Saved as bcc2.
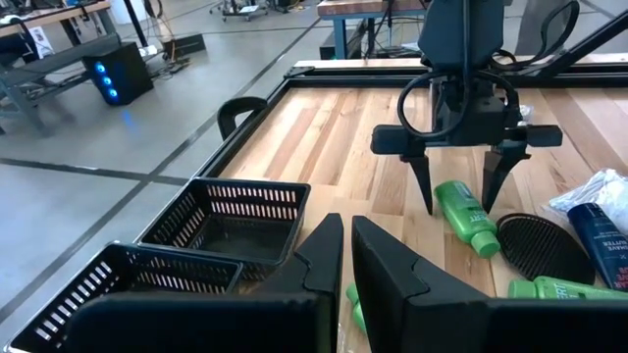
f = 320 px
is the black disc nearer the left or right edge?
right

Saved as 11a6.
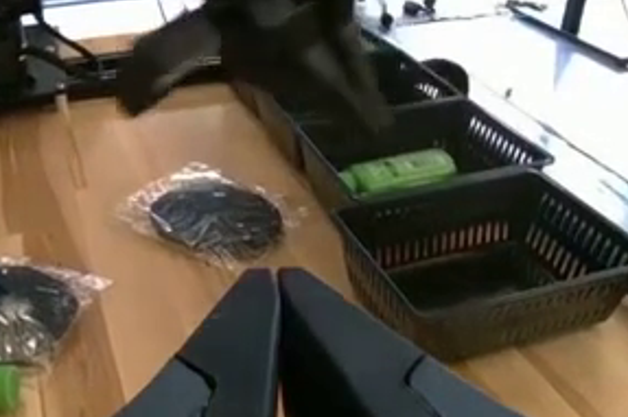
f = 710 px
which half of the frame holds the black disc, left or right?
left

